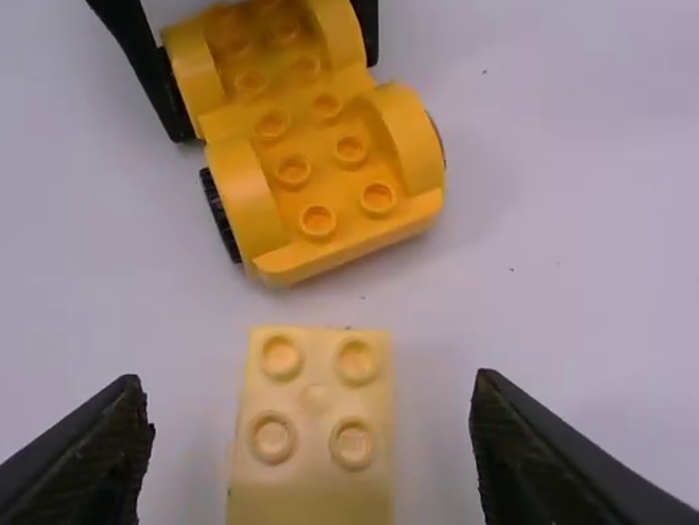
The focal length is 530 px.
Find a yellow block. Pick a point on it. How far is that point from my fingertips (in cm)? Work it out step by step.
Where the fingertips would meet: pixel (310, 401), depth ~ 9.5 cm
Yellow block: pixel (314, 424), depth ~ 10.8 cm
Ahead = object depth - fingertip depth = 10.8 - 9.5 = 1.3 cm
Right of the fingertips ~ 0.1 cm
Down from the fingertips ~ 0.9 cm
Total distance = sqrt(ahead**2 + right**2 + down**2) = sqrt(1.3**2 + 0.1**2 + 0.9**2) = 1.6 cm
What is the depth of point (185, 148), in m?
0.171
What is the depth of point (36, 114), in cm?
18.1
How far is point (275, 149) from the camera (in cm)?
14.3
